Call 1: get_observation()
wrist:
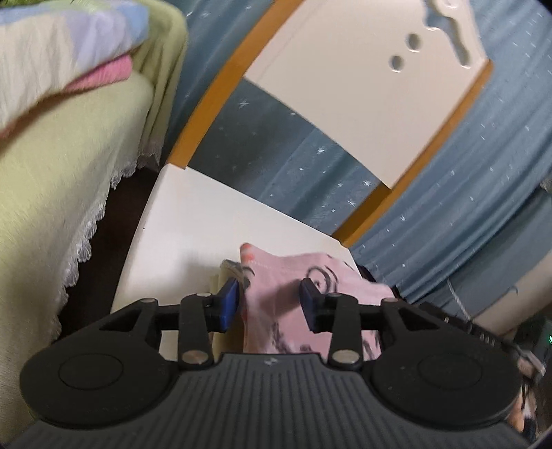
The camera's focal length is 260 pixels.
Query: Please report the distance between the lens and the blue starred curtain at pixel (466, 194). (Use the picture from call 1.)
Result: 106.4 centimeters
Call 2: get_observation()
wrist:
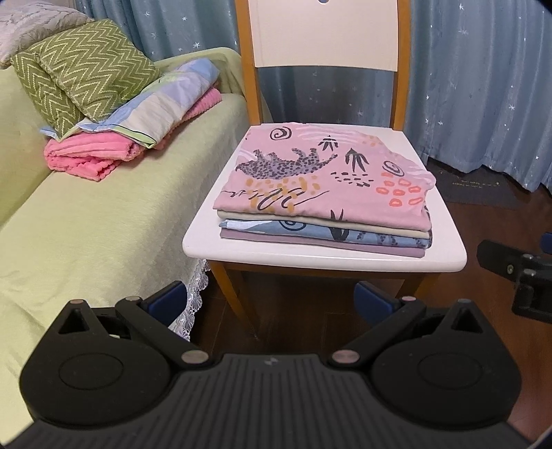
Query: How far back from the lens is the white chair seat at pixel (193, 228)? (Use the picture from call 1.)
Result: 26.3 centimeters
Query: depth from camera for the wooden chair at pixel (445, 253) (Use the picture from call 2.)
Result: 28.6 centimeters
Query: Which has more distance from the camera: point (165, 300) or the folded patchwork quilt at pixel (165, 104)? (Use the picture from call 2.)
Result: the folded patchwork quilt at pixel (165, 104)
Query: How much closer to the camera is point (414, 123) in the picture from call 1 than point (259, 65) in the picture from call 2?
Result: 13.9 centimeters
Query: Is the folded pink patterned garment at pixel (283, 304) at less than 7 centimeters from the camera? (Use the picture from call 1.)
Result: no
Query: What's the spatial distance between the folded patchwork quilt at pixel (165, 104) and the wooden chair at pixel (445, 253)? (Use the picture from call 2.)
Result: 65.2 centimeters
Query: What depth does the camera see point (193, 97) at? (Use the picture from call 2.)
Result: 63.4 centimeters
